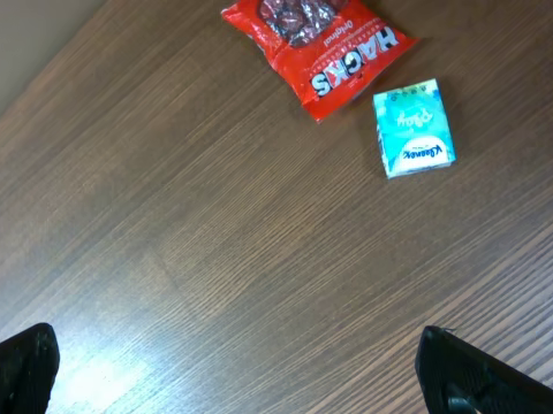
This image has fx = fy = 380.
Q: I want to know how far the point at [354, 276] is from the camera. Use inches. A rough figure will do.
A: 14 in
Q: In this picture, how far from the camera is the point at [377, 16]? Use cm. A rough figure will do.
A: 35 cm
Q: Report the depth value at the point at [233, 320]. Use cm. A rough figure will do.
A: 37 cm
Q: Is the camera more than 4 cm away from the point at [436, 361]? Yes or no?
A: yes
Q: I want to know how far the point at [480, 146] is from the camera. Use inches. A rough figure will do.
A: 14 in
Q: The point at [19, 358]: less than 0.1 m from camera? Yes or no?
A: yes
